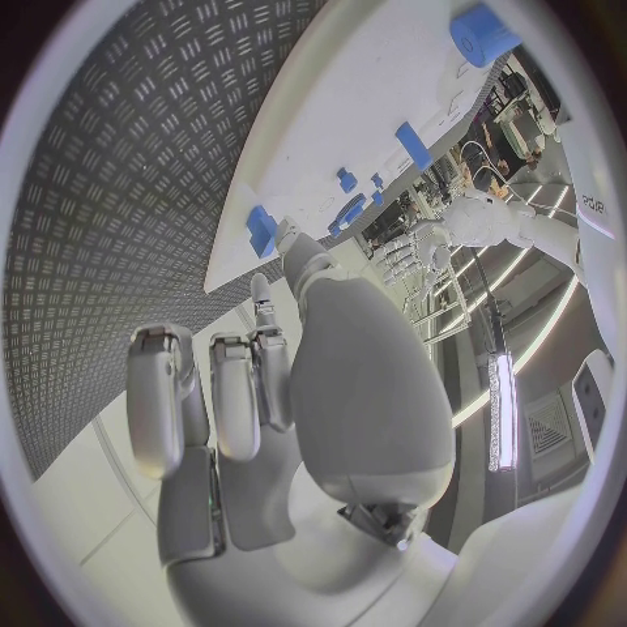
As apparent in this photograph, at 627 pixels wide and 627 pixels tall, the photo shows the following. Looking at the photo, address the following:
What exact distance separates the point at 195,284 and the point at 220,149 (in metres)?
0.110

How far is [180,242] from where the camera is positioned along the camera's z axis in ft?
0.300

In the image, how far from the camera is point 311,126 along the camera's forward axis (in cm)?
6.7

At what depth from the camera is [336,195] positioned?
0.665 ft

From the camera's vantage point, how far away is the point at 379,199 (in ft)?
1.050

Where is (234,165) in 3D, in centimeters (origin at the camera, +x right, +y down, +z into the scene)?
(-3.9, -6.2, 7.6)

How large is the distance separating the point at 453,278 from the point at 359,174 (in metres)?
1.472

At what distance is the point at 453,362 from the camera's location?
7.366 ft

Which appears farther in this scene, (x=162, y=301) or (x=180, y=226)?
(x=162, y=301)

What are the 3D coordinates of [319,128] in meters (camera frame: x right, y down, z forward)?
(0.006, -0.075, 0.071)

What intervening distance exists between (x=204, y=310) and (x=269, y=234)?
0.489ft

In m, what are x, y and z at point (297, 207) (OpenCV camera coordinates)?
(-0.010, -0.082, 0.158)

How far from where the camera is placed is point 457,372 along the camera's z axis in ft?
6.822

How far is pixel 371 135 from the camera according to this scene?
0.104 metres

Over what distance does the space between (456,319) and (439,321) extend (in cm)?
31.2

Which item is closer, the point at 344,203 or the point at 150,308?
the point at 150,308

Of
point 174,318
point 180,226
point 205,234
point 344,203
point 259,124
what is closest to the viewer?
point 259,124

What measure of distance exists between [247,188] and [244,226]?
1.40 inches

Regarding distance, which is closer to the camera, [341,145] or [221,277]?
[341,145]

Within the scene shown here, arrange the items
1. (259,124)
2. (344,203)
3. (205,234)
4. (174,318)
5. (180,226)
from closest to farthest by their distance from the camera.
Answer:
1. (259,124)
2. (180,226)
3. (205,234)
4. (174,318)
5. (344,203)

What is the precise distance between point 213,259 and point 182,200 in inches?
2.41

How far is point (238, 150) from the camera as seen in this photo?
2.76 inches

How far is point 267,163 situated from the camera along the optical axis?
0.075 m
